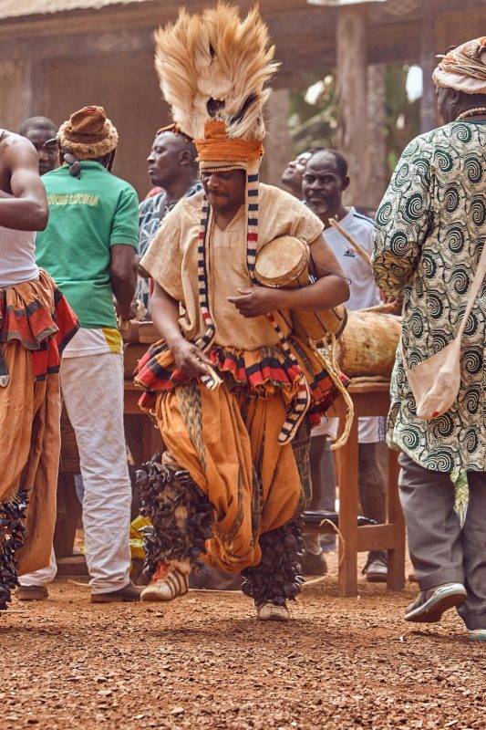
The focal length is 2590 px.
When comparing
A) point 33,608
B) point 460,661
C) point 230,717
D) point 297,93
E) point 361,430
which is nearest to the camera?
point 230,717

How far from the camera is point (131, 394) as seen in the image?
1444 cm

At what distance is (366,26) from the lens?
24.1 meters

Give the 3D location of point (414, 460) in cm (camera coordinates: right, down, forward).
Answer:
(69, 38, 1036)

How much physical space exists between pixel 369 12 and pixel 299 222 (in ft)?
44.9

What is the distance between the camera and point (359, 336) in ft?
46.0

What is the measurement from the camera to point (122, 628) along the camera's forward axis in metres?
10.4

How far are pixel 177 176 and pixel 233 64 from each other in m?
5.21

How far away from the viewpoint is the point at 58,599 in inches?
520

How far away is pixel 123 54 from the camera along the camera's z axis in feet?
92.1

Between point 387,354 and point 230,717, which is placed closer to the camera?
point 230,717

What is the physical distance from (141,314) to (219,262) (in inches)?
187

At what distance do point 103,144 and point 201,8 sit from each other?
11.8 metres

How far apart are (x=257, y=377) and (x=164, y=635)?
1.08 meters

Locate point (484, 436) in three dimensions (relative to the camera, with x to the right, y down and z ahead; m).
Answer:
(0.96, 0.28, 10.25)

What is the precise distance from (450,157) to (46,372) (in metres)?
1.83

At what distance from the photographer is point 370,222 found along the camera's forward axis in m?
16.1

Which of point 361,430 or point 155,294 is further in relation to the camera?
point 361,430

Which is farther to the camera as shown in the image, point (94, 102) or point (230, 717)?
point (94, 102)

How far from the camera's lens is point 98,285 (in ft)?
42.4

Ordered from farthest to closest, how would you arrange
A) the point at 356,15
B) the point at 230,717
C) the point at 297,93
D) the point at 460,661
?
the point at 297,93
the point at 356,15
the point at 460,661
the point at 230,717

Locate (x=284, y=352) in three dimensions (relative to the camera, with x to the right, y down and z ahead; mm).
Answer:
(167, -50, 10555)

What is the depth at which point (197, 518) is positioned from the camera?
10.1m
